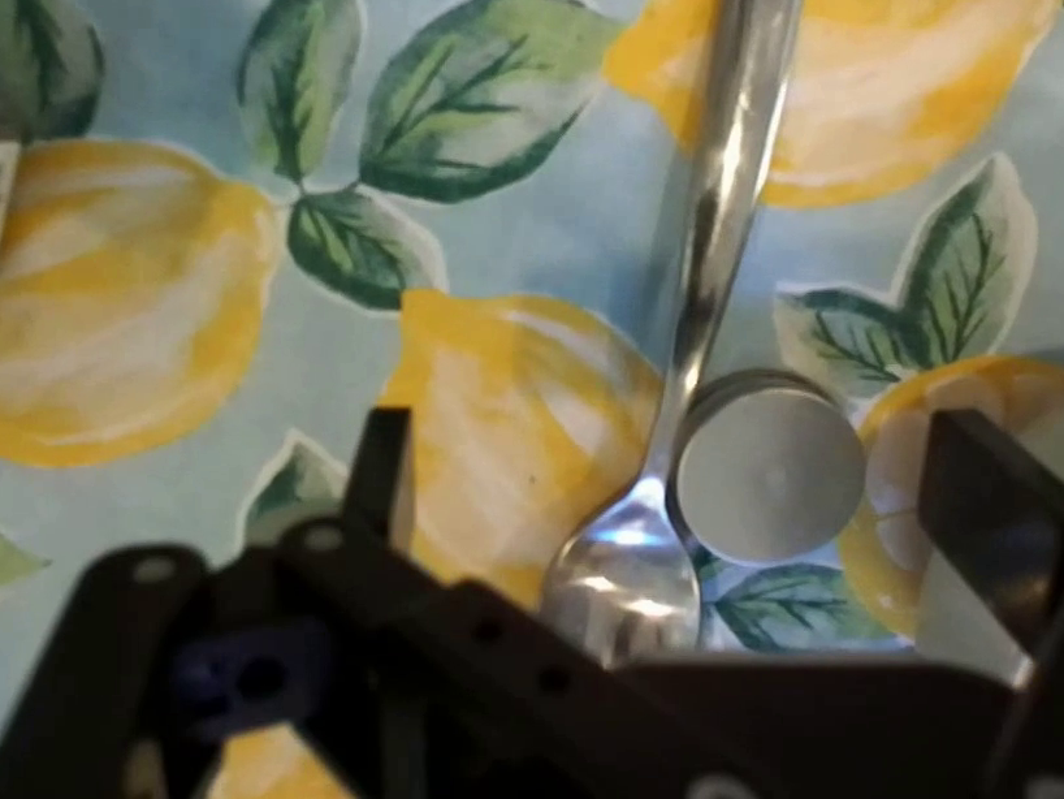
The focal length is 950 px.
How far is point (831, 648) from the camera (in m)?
0.230
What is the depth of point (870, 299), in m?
0.209
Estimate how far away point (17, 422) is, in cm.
20.1
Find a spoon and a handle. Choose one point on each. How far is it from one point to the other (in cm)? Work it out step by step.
Spoon: pixel (622, 582), depth ≈ 21.3 cm
Handle: pixel (736, 55), depth ≈ 19.3 cm
Difference in the image plane ≈ 11.4 cm
Depth difference = 21.3 - 19.3 = 2.0 cm
Total distance = sqrt(difference in the image plane^2 + depth difference^2) = sqrt(11.4^2 + 2.0^2) = 11.6 cm
